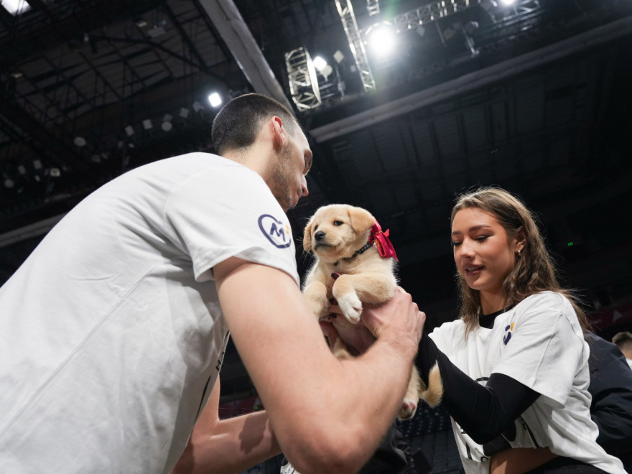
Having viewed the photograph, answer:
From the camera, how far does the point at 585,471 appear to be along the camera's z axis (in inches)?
54.6

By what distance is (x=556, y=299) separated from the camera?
1.60 meters

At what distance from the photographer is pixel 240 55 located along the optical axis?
21.6 ft

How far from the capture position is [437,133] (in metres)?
9.75

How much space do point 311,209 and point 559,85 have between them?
6418 mm

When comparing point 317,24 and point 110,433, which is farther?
point 317,24

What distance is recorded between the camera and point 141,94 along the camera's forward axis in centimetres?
1094

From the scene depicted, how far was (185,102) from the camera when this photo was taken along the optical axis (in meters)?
10.8

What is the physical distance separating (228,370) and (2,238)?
7.76 metres

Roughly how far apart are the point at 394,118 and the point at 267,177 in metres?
7.05

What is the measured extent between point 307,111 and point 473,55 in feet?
9.90

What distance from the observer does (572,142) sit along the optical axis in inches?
416

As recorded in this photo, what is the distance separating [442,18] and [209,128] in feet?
16.0

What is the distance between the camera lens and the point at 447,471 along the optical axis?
360 inches

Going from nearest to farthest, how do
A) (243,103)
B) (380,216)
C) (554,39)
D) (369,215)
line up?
1. (243,103)
2. (369,215)
3. (554,39)
4. (380,216)

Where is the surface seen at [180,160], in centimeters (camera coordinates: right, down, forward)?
(-35, -20, 107)

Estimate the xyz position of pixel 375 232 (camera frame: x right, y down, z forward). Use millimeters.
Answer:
(308, -24, 2091)

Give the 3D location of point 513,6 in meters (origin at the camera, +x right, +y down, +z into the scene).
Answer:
(3.42, -3.98, 6.98)

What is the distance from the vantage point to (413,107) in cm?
753

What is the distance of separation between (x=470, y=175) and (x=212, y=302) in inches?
436

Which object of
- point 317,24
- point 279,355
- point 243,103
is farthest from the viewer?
point 317,24

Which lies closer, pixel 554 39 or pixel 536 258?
pixel 536 258

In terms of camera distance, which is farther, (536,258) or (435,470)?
(435,470)
